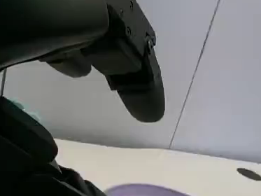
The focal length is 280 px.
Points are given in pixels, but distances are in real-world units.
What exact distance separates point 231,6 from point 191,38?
114mm

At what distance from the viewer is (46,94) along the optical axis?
58.2cm

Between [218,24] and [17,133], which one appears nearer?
[17,133]

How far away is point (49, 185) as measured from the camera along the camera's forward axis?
3.74 inches

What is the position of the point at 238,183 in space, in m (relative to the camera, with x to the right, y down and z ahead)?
(0.224, 0.178, 0.584)

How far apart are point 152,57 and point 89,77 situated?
1.535 ft

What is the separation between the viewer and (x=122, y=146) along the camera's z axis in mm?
669

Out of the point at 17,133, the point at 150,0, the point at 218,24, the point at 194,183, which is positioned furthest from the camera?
the point at 218,24

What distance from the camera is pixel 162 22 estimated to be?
0.601 m

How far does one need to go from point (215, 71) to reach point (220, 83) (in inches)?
1.38

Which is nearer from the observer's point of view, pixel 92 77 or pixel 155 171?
pixel 155 171

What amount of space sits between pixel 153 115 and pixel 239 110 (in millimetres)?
632

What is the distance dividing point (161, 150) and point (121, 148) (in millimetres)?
108

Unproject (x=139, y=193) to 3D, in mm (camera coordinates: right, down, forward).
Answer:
(12, 142, 407)

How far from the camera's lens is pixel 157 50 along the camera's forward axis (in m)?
0.618

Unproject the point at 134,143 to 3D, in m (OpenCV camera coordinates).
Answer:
(0.009, 0.112, 0.675)

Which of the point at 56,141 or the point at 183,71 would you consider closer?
the point at 56,141

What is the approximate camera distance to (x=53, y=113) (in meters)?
0.599

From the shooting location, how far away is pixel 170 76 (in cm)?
64.6

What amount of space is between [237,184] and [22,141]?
57.1 cm

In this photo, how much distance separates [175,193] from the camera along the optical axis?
16.43 inches

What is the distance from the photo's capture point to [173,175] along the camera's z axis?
53.8cm

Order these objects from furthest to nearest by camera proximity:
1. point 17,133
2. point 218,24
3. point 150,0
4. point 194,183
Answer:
point 218,24, point 150,0, point 194,183, point 17,133
